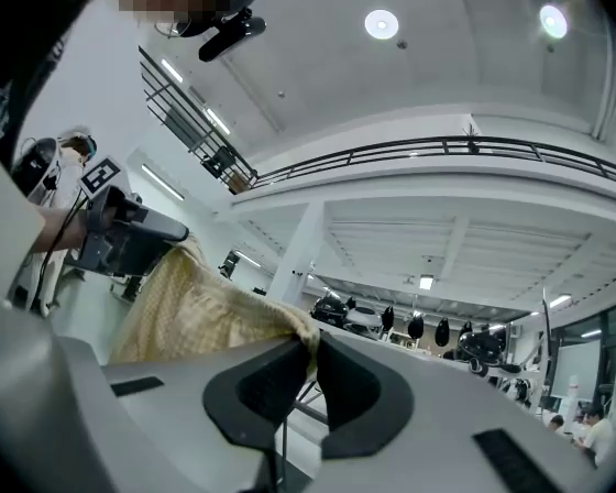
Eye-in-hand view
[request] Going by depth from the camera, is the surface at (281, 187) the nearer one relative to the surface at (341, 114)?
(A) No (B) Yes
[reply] B
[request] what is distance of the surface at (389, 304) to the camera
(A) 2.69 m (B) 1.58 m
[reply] B
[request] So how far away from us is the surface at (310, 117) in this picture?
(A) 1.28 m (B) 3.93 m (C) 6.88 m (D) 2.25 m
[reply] B
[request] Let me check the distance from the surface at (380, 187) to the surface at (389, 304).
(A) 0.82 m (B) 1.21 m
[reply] B
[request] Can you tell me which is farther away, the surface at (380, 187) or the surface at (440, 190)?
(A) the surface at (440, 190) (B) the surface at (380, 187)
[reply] B
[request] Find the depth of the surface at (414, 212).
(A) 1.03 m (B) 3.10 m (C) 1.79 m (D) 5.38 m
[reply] C
